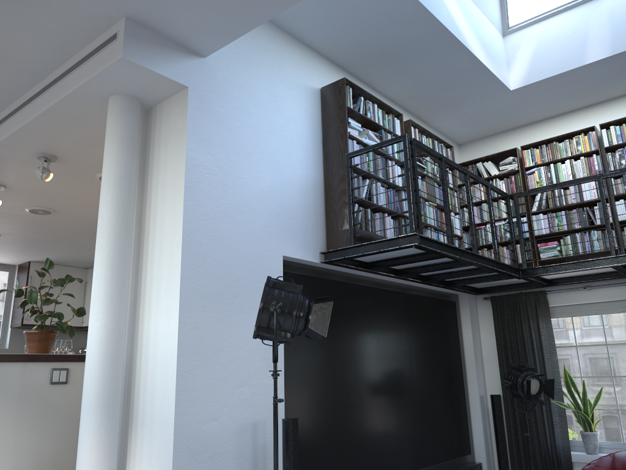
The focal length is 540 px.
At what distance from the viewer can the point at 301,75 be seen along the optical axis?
5.03 metres

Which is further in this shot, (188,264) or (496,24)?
(496,24)

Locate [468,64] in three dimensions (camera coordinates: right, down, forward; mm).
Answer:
(1606, -1533, 5591)

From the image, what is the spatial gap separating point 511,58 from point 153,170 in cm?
435

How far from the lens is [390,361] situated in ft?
17.7

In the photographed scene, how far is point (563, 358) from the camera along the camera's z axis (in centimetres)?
632

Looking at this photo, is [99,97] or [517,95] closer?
[99,97]

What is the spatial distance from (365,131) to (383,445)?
9.63ft

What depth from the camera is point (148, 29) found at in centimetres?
374

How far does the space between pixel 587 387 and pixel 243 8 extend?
547 centimetres

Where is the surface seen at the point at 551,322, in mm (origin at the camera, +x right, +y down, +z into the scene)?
(2776, 1273, 6299)

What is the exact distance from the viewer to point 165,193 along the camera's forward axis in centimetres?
384

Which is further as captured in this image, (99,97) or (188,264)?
(99,97)

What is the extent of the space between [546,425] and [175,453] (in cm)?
456

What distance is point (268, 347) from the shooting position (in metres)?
4.00

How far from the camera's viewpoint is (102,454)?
3.32 meters

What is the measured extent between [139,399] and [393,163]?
322cm

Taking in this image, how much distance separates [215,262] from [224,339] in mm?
534

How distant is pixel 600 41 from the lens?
18.4ft

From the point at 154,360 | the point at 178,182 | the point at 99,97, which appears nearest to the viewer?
the point at 154,360

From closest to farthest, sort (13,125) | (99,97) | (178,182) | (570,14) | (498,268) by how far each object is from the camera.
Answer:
1. (178,182)
2. (99,97)
3. (13,125)
4. (498,268)
5. (570,14)

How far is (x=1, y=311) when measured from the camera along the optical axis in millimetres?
9453

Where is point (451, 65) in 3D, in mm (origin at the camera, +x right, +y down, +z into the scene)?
(1432, -1524, 5603)
